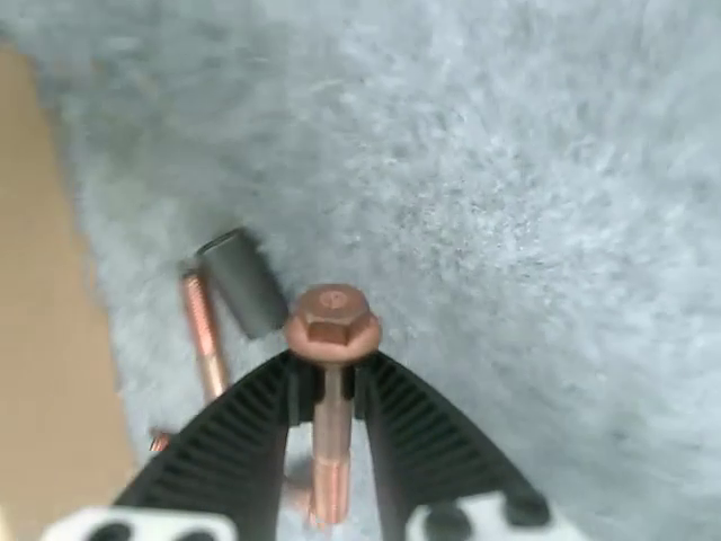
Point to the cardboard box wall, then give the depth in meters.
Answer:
[34,292], 0.152 meters

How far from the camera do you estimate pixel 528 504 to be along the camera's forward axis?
0.079 meters

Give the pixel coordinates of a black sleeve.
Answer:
(242,283)

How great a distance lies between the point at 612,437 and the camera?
186mm

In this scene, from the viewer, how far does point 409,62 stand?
0.148 m

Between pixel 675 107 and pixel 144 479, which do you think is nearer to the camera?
pixel 144 479

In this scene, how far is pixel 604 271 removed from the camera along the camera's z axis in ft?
0.544

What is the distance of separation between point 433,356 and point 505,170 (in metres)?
0.069

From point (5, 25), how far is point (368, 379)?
0.153 metres

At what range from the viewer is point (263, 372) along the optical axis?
0.117 m

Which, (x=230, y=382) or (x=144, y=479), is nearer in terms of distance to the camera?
(x=144, y=479)

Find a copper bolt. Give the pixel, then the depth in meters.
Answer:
(331, 328), 0.117 meters

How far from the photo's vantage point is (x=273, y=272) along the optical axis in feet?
0.573

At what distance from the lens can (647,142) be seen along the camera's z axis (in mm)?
151

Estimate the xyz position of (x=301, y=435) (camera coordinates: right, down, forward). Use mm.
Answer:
(-22, 64, 196)

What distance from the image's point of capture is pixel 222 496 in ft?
0.274

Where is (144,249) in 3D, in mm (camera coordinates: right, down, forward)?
(-74, -7, 176)

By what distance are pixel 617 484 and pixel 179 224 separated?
186 millimetres

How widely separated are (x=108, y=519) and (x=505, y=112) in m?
0.139

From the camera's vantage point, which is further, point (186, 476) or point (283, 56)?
point (283, 56)
